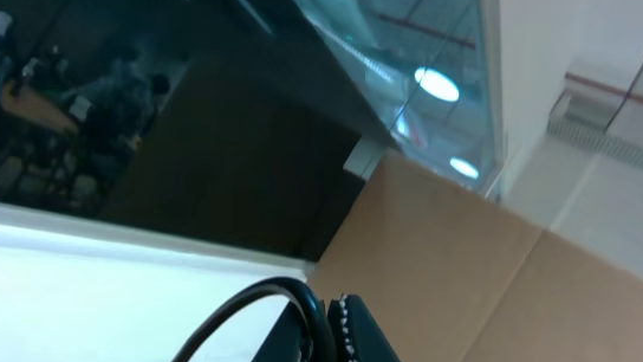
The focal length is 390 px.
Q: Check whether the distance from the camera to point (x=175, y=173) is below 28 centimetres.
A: No
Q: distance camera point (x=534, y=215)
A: Depth: 301.8 centimetres.
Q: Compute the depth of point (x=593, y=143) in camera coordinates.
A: It's 294.1 centimetres away.
